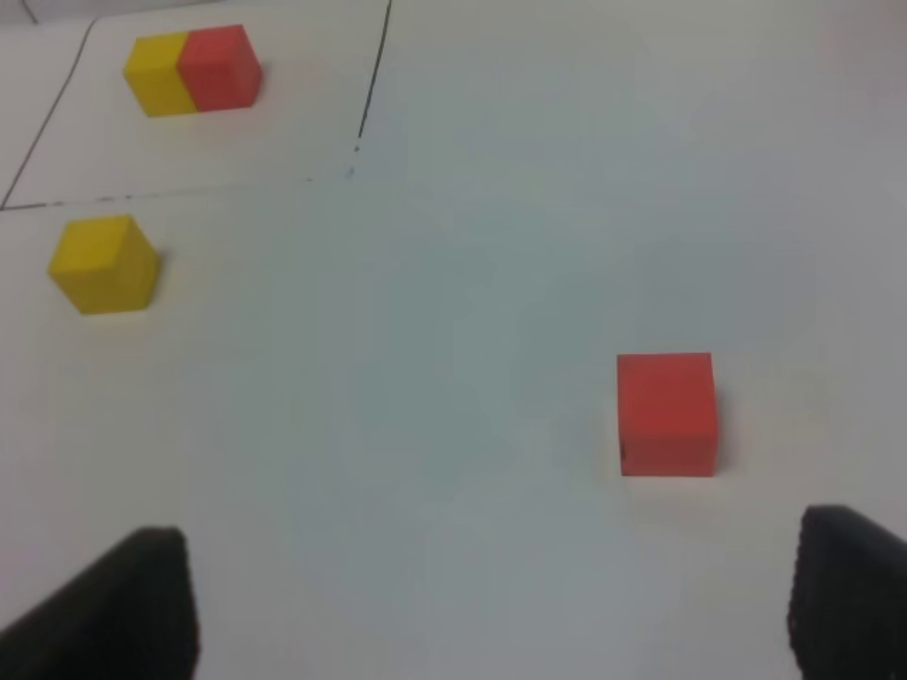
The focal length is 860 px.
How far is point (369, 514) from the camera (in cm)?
38.3
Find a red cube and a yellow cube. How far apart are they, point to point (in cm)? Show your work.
Red cube: pixel (668, 412), depth ≈ 35.3 cm
Yellow cube: pixel (104, 264), depth ≈ 46.0 cm
Difference across the image ≈ 28.1 cm
Depth difference = 46.0 − 35.3 = 10.7 cm
Total distance = √(difference across the image² + depth difference²) = √(28.1² + 10.7²) = 30.1 cm
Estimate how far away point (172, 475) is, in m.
0.412
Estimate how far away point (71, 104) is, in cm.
62.3
